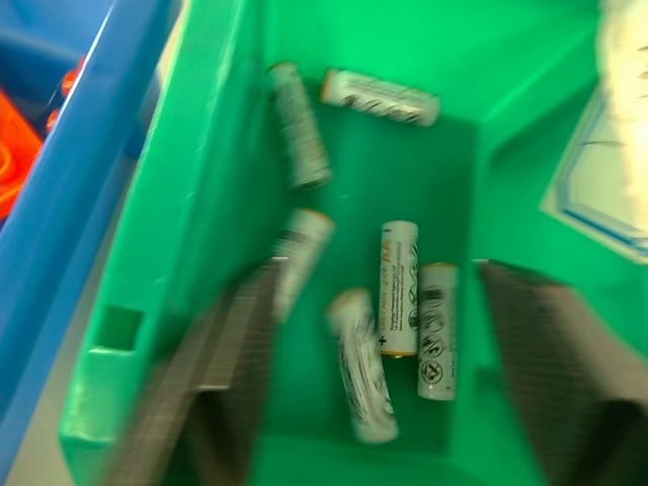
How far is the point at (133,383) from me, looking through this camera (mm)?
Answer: 65 mm.
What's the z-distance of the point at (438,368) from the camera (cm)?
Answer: 17.9 cm or so.
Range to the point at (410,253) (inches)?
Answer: Roughly 7.5 in.
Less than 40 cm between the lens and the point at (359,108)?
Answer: Yes.
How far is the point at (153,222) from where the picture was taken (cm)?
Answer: About 7.5 cm.
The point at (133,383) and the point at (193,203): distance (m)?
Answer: I get 0.035 m.
